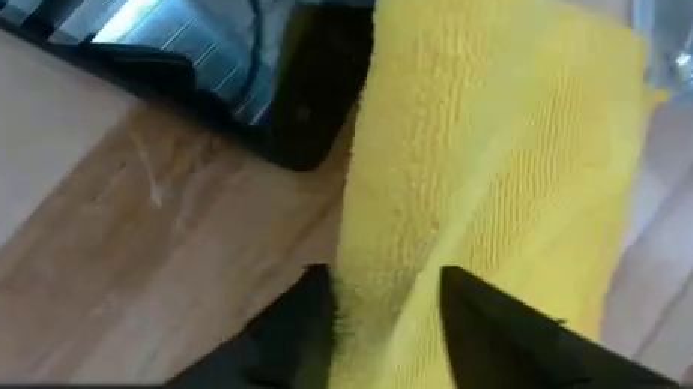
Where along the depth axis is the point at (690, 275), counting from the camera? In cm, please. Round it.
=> I'd say 24 cm.
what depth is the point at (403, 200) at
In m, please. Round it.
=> It's 0.10 m away.
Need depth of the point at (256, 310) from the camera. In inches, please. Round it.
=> About 6 in from the camera.
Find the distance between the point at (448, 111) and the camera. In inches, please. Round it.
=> It's roughly 4 in from the lens.
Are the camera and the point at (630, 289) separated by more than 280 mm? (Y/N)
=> N
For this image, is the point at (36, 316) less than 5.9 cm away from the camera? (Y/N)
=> N
